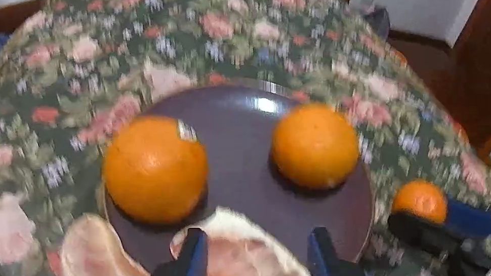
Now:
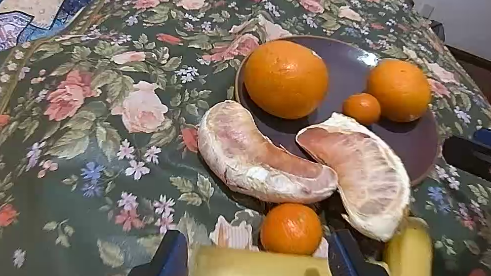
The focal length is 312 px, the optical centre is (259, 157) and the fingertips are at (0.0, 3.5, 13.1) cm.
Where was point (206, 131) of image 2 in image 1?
[64, 265]
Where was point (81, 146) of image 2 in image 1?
out of view
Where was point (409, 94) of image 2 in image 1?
[326, 156]
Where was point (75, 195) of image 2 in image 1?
out of view
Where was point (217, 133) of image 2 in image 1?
[76, 268]
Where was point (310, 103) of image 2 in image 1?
[187, 200]
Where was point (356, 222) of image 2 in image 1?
out of view
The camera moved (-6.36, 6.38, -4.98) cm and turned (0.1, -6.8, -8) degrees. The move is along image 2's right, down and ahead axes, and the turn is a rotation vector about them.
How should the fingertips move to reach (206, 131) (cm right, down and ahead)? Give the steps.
In image 1: (64, 265)
Lens distortion: too large to triangulate
Depth by eye ≈ 20.3 cm
Right of the camera = (x - centre x) * depth / focal length = (206 - 259) * 20.3 / 312 = -3.4 cm
Down from the camera = (y - centre y) * depth / focal length = (131 - 157) * 20.3 / 312 = -1.7 cm
Offset = (right, down, depth) - fingertips = (-3.4, -1.7, 20.3) - (0.0, 3.5, 13.1) = (-3.4, -5.2, 7.2) cm
Between the fingers? no
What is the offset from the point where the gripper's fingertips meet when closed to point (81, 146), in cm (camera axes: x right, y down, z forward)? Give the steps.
In image 1: out of view, so can't triangulate
Depth by eye ≈ 18.2 cm
Right of the camera ≈ -11.7 cm
Down from the camera ≈ -0.8 cm
Offset = (right, down, depth) - fingertips = (-11.7, -0.8, 18.2) - (0.0, 3.5, 13.1) = (-11.7, -4.3, 5.1) cm
Between the fingers? no
